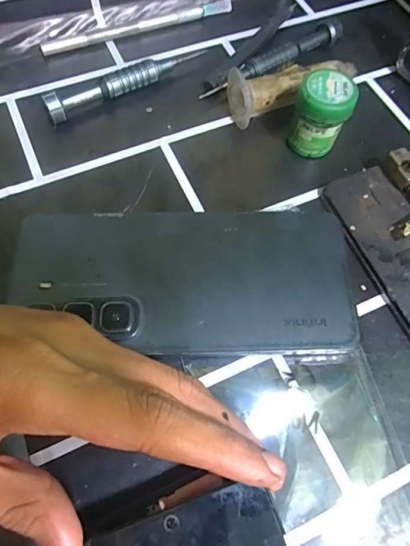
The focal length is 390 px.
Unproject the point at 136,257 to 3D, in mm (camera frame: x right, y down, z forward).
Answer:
(-34, -8, 195)

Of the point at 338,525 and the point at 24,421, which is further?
the point at 338,525

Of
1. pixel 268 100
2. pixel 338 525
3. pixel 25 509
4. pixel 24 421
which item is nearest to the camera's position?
pixel 24 421

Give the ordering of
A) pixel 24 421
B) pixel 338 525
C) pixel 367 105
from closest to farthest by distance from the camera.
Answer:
pixel 24 421
pixel 338 525
pixel 367 105

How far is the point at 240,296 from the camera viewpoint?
0.618ft

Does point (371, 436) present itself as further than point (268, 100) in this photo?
No

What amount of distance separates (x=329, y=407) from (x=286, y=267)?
6.8 cm

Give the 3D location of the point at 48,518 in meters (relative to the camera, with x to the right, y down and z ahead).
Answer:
(-0.052, 0.082, 0.130)

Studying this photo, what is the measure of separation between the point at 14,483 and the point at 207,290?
10.7 cm

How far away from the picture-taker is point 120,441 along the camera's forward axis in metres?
0.11

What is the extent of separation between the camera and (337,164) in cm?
23.6

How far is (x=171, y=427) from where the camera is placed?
0.356 feet

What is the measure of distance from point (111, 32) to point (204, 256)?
187 millimetres

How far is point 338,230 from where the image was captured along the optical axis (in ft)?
0.67

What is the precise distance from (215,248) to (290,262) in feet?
0.12

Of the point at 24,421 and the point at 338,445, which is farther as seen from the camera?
the point at 338,445

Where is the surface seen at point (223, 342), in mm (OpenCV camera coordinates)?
(9, 32, 180)

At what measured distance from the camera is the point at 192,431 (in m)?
0.11

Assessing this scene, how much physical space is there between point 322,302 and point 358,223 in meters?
0.05

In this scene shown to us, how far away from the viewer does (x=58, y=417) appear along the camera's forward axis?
0.346 ft

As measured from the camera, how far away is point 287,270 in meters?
0.19

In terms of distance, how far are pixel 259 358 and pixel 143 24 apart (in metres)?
0.24

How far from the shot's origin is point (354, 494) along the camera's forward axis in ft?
0.54
